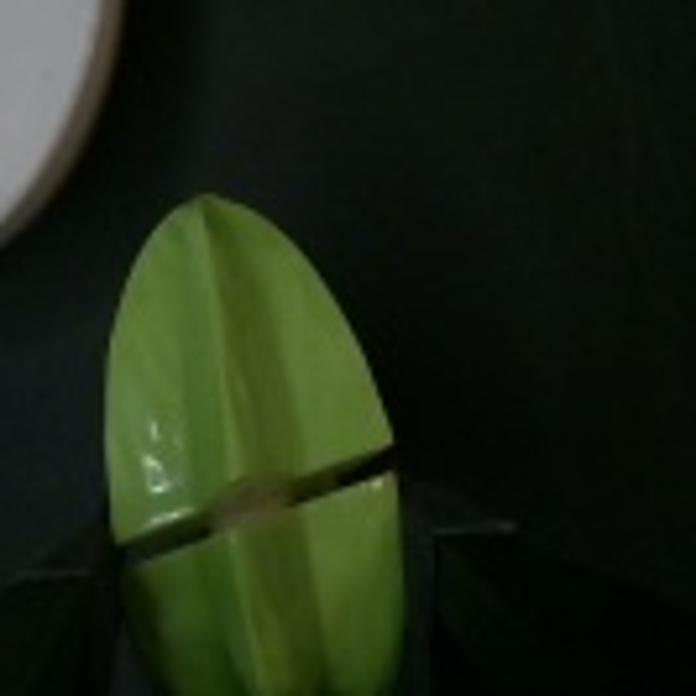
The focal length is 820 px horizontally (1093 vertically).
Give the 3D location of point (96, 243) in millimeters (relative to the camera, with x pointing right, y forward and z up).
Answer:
(-66, 210, 21)

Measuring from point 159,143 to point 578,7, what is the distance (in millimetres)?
103

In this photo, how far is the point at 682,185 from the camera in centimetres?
19.9

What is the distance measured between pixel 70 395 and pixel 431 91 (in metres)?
0.11

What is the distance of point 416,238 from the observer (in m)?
0.20

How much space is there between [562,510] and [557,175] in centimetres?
5.9

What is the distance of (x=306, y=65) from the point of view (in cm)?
20.6

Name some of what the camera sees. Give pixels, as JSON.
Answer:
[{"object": "starfruit", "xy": [264, 478]}]

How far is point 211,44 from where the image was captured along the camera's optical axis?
20.8 centimetres

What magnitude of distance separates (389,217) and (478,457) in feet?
0.16

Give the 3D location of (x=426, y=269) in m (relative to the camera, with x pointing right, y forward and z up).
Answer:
(0.018, 0.203, 0.014)

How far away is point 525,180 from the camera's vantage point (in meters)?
0.20

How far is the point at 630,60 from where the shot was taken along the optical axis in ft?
0.66

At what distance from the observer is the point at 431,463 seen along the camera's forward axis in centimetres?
20.2

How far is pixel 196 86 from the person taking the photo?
0.684ft
